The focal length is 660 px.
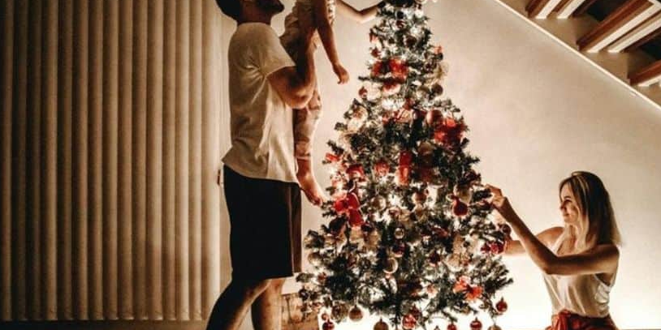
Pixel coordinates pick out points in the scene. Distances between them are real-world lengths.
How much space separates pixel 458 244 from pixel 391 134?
0.49 m

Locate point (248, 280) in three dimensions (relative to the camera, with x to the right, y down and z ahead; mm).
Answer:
(-273, 392, 2263)

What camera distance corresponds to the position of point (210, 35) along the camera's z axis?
3290 millimetres

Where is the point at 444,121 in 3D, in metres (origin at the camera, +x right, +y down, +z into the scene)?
(0.43, -0.17, 2.48)

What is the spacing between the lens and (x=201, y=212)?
328cm

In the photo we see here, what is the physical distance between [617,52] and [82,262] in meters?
2.79

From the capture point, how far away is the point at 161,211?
3.27 m

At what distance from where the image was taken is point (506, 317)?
3.24 m

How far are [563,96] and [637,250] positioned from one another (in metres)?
0.87

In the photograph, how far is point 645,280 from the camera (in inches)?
127

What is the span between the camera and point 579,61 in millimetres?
3246

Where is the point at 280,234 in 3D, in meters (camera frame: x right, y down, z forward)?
(-0.17, 0.24, 2.30)

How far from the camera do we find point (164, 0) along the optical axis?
3.30m

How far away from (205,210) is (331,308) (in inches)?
40.6

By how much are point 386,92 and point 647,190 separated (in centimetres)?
163

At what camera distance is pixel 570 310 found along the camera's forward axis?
261cm

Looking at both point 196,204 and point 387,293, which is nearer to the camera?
point 387,293

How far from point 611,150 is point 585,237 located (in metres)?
0.85

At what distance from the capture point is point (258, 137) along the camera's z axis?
232 centimetres

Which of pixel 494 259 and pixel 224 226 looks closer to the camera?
pixel 494 259

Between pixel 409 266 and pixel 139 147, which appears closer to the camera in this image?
pixel 409 266
